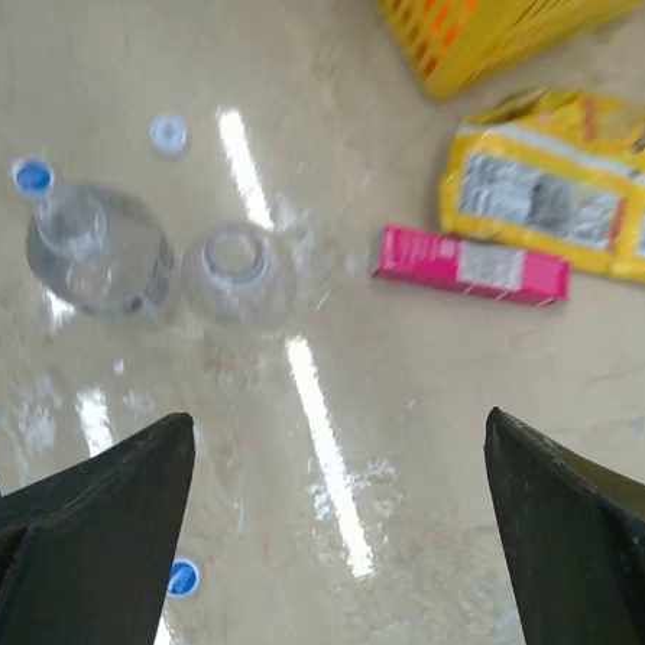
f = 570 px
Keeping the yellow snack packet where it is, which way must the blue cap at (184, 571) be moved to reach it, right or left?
right

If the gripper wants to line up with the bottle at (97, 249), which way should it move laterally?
left

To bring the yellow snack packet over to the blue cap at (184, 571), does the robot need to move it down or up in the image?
down

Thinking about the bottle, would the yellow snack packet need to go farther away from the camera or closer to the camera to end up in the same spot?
closer

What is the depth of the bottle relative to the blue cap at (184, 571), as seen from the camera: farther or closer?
closer

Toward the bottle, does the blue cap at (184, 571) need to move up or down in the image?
up

